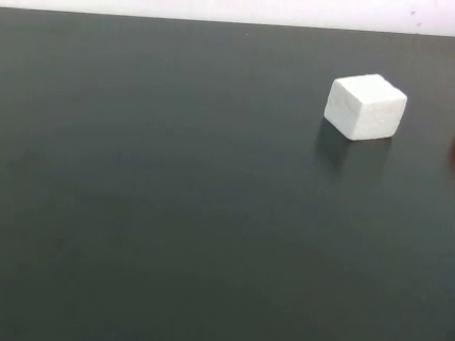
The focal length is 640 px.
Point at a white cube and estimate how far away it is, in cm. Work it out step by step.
Location: (366, 106)
Edge pixels: (326, 106), (404, 106)
Span in the image = 404 − 326 = 78 px
True span ≈ 4.9 cm
Distance from the camera = focal length × true span ÷ span in the image = 640 × 4.9 ÷ 78 = 40.2 cm
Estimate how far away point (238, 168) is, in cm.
37.2
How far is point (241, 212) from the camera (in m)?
0.34
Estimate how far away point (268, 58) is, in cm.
51.0
